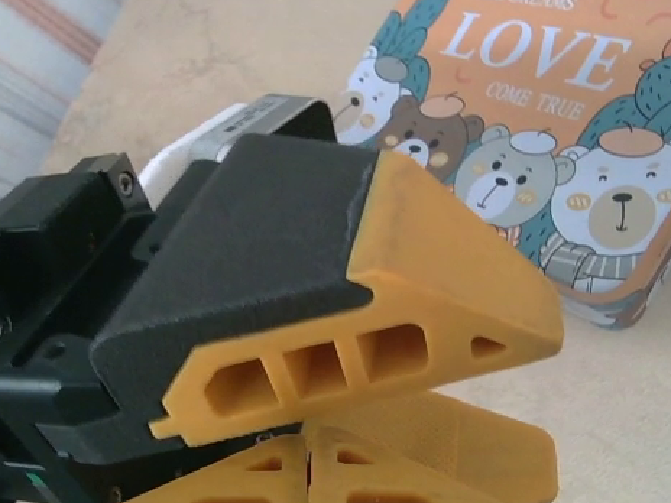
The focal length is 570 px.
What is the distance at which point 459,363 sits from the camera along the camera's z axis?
7.4cm

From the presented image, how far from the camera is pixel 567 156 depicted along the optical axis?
0.234m

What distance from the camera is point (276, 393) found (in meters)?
0.074

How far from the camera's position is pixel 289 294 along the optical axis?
70 mm

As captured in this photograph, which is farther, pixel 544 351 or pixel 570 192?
pixel 570 192

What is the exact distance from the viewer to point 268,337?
7.1cm

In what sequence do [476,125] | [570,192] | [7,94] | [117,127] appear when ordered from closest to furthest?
1. [570,192]
2. [476,125]
3. [117,127]
4. [7,94]

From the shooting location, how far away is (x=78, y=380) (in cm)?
8.0

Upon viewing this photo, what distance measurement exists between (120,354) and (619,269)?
0.622 ft

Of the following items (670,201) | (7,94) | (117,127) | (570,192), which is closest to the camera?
(670,201)

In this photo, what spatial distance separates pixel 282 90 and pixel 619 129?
28.0 centimetres

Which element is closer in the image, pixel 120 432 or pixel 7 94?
pixel 120 432

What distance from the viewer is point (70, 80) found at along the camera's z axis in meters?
0.661

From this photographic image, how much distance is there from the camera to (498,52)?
269 mm

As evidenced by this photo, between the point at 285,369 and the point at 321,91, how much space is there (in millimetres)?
378

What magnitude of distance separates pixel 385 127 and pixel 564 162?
91mm

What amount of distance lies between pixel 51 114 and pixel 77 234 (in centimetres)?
62.7

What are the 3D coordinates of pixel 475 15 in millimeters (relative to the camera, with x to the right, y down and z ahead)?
(69, -117, 283)

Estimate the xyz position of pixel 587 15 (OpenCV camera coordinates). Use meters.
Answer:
(0.110, -0.104, 0.251)

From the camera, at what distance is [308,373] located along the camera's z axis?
0.245ft

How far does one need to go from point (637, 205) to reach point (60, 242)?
197mm

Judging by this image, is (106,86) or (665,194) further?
(106,86)

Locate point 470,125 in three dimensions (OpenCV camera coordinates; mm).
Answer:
(62, -58, 263)
